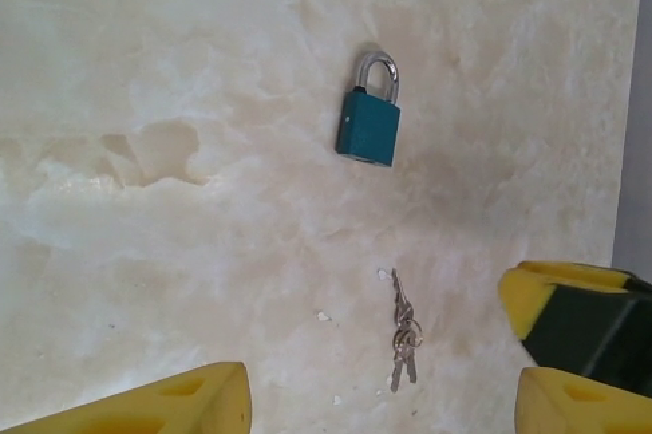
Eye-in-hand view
Along its longest axis, how long is the small teal padlock, in centimetres? Just the number. 6.3
I'd like the distance from the camera to the small teal padlock. I need it in centimetres. Just the number. 28.6
